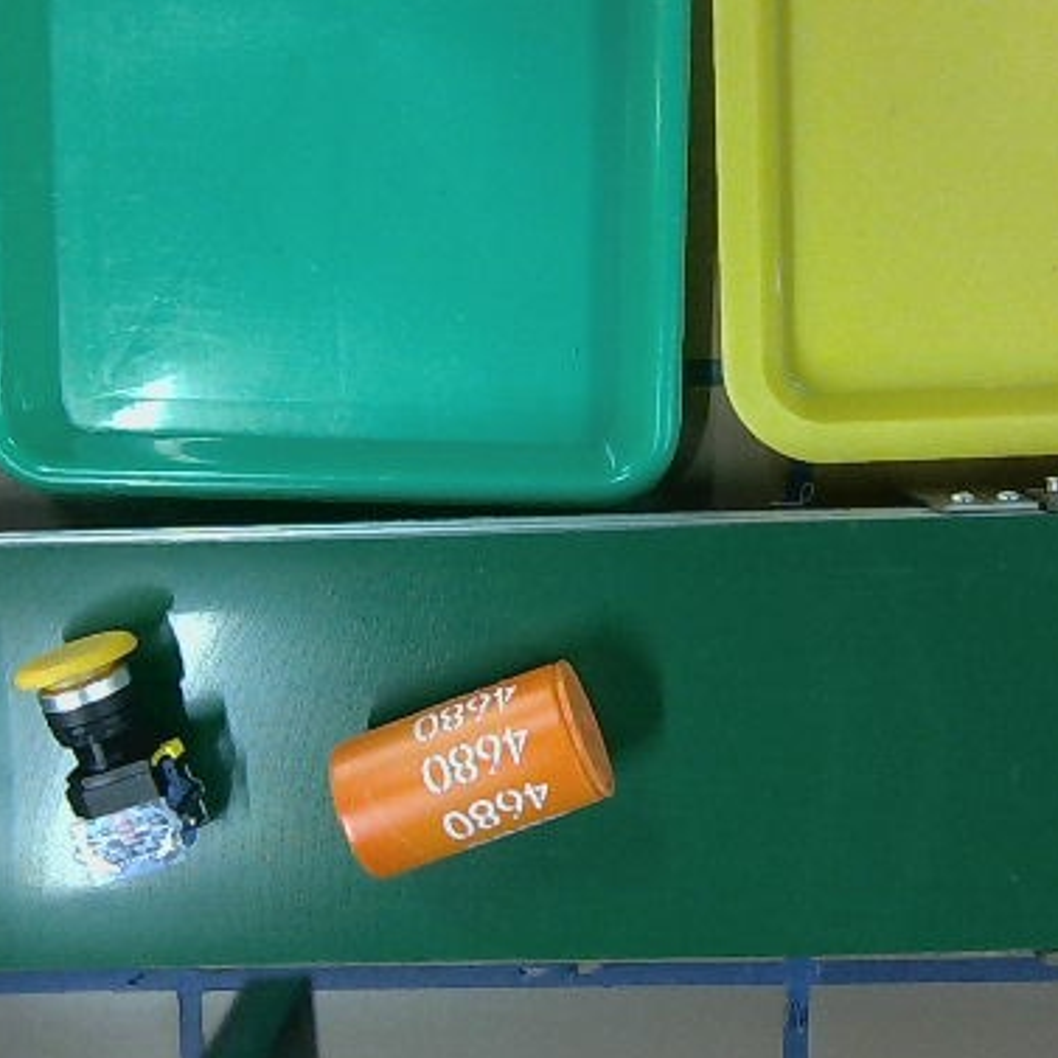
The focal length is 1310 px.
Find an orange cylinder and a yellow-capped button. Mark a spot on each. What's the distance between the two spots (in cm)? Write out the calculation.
Orange cylinder: pixel (500, 759), depth ≈ 40.8 cm
Yellow-capped button: pixel (88, 655), depth ≈ 41.8 cm
Gap in the image plane ≈ 13.7 cm
Depth gap = 41.8 - 40.8 = 1.0 cm
Total distance = √(gap in the image plane² + depth gap²) = √(13.7² + 1.0²) = 13.7 cm
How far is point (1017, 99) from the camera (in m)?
0.47
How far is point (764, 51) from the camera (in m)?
0.45
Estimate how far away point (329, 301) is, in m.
0.48
